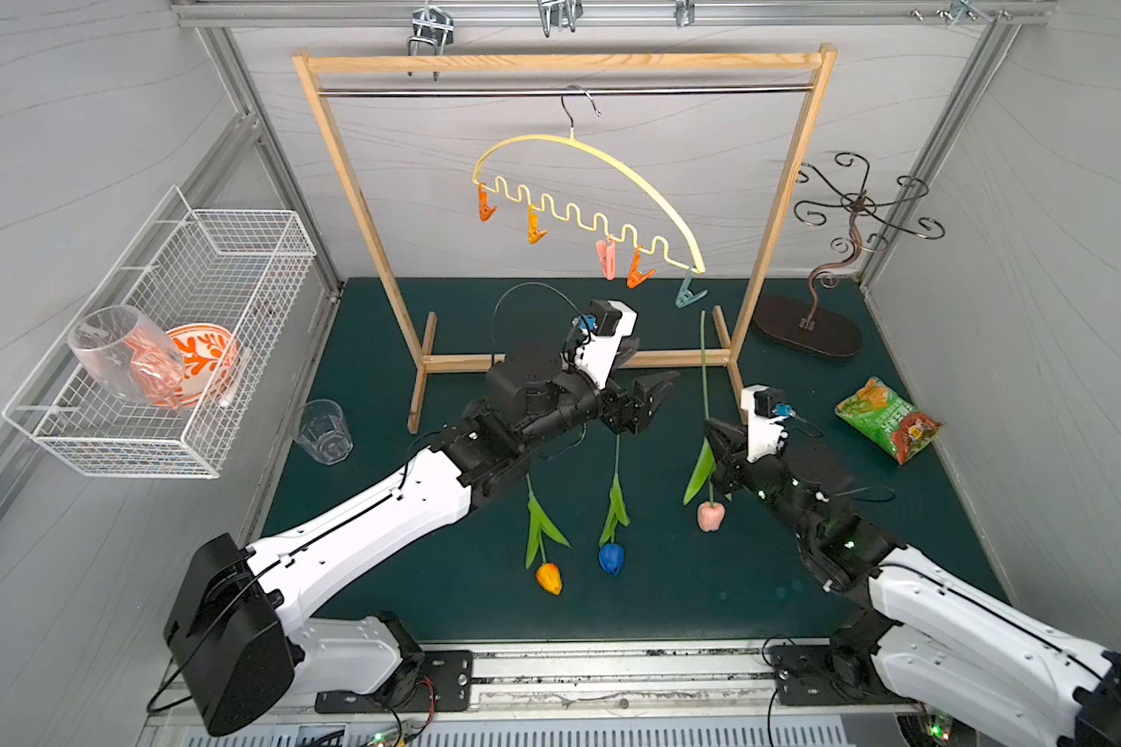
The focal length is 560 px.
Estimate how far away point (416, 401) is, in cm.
101.7
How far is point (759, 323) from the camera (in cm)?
114.9
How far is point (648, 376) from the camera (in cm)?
62.1
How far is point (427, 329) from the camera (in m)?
1.130
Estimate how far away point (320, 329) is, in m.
1.220
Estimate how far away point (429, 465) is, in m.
0.533
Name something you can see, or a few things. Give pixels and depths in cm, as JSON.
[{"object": "clear drinking glass", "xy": [323, 433], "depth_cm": 99.2}]
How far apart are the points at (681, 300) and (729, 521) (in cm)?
33.6
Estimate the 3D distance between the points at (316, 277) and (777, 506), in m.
1.041
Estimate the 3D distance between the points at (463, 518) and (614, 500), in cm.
40.4
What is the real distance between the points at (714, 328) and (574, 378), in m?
0.608
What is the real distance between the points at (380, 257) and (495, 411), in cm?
41.2
